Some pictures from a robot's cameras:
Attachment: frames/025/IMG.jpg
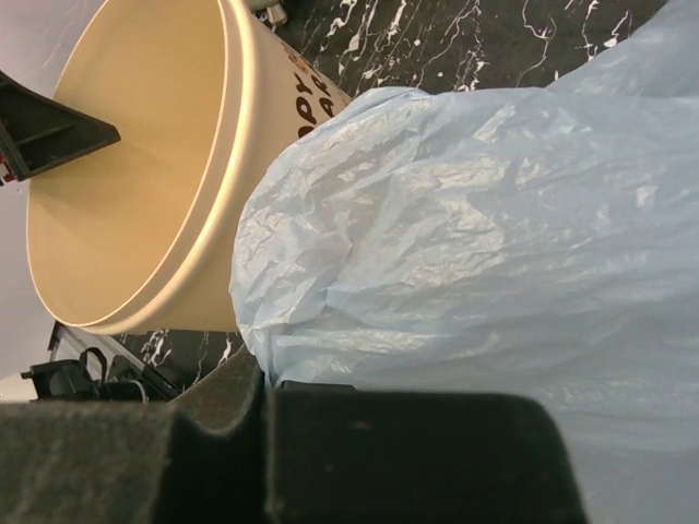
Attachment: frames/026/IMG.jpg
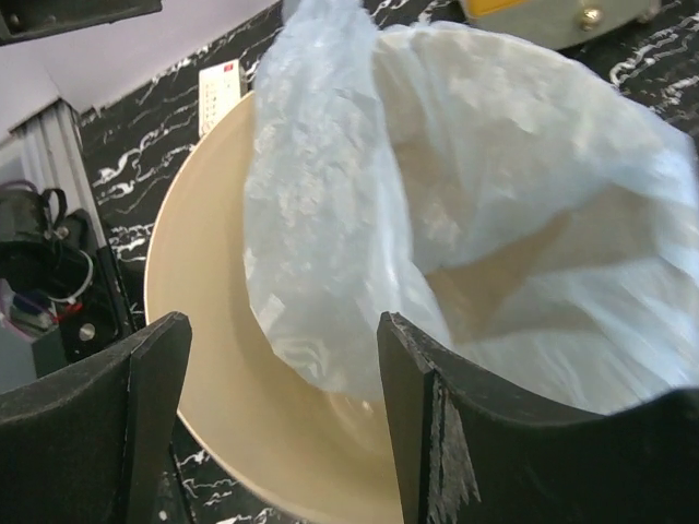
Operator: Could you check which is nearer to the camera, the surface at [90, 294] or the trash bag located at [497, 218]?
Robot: The trash bag located at [497, 218].
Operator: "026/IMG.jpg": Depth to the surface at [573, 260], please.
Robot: 23.6 centimeters.
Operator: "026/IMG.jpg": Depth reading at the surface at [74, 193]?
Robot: 59.8 centimeters.
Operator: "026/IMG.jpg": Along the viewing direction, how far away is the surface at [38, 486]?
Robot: 6.0 centimeters.
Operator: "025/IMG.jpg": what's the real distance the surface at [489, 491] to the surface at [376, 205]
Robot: 10.1 centimeters.
